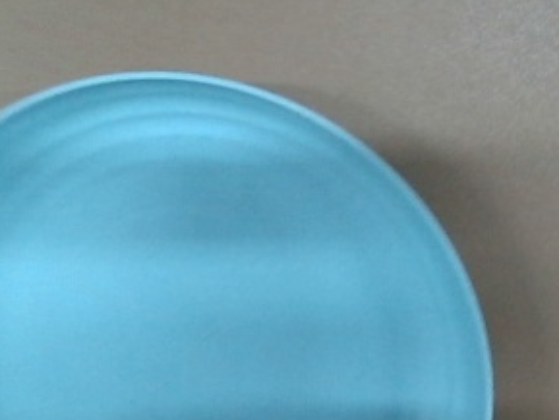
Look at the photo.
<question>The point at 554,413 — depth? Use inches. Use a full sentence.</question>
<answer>From the viewpoint of this photo, the point at 554,413 is 9.6 inches away.</answer>
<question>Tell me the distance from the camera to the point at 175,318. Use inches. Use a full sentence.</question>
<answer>The distance between the lens and the point at 175,318 is 10.4 inches.</answer>
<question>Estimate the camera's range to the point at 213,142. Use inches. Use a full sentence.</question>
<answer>The point at 213,142 appears at a camera distance of 10.0 inches.</answer>
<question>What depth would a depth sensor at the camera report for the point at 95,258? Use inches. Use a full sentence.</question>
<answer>As far as I can tell, the point at 95,258 is 10.5 inches from the camera.</answer>
